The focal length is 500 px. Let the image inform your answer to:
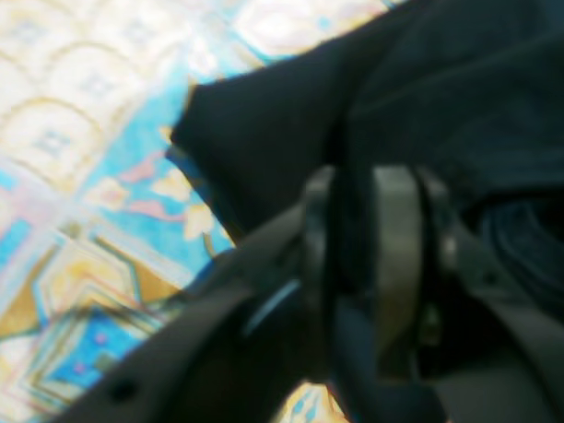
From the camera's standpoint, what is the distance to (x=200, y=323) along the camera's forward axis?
0.079 m

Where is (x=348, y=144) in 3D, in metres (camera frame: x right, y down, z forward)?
(0.029, -0.028, 0.209)

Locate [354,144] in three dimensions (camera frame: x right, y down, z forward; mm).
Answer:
(31, -28, 208)

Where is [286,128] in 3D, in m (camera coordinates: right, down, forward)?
(0.003, -0.033, 0.205)

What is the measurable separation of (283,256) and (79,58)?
0.544 feet

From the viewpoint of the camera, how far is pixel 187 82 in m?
0.232

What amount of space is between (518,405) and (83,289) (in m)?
0.189

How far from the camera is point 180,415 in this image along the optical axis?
0.066 metres

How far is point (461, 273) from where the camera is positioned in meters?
0.084

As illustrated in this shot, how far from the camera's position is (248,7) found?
0.241 meters

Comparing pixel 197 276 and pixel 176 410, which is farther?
pixel 197 276

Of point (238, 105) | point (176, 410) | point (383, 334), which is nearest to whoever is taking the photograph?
point (176, 410)

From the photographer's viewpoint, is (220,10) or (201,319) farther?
(220,10)

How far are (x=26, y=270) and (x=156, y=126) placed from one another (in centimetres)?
7.6

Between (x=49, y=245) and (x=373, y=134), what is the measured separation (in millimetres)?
136

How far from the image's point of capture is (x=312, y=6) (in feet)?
0.819

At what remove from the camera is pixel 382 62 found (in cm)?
21.6

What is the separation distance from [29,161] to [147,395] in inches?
6.92

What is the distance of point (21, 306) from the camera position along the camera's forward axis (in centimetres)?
21.3

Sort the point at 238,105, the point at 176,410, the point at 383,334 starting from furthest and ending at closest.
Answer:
the point at 238,105 → the point at 383,334 → the point at 176,410

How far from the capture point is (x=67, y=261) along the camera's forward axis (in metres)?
0.217

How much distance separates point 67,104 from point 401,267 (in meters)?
0.175

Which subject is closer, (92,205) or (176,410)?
(176,410)
